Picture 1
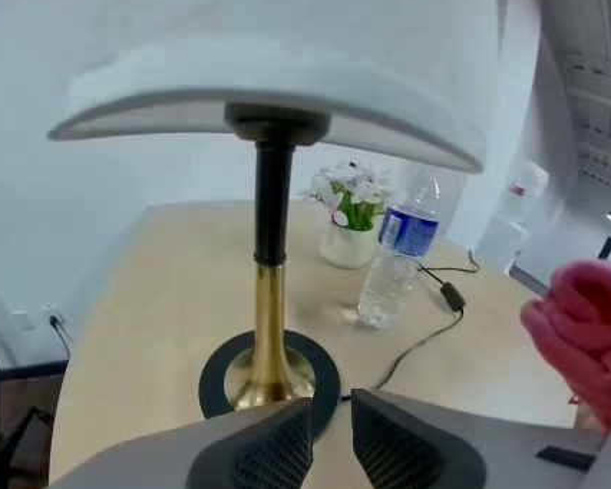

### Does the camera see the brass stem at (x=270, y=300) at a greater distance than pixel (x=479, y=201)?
nope

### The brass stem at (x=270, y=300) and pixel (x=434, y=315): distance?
Looks like 12.4 in.

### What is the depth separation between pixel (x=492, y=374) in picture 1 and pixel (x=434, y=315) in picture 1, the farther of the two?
4.5 in.

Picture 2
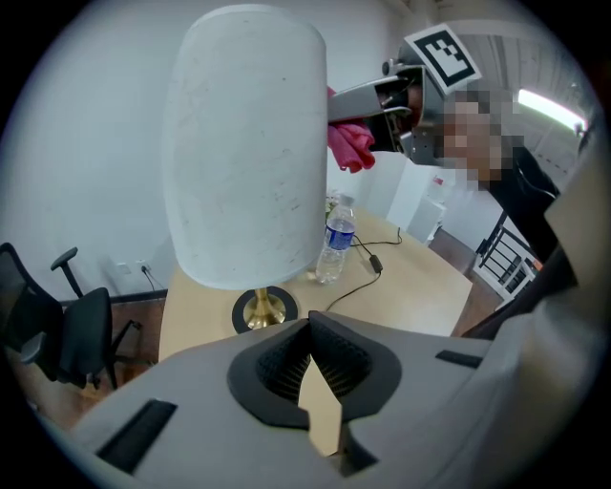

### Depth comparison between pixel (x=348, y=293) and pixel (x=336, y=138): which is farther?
Farther: pixel (x=348, y=293)

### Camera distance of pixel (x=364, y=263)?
Close to 17.9 in.

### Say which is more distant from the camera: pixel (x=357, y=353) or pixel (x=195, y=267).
Pixel (x=195, y=267) is more distant.

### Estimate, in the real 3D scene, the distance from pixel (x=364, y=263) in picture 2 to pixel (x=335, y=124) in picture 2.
16.4 in or so.

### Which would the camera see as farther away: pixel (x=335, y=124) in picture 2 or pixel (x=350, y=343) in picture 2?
Pixel (x=335, y=124) in picture 2 is more distant.

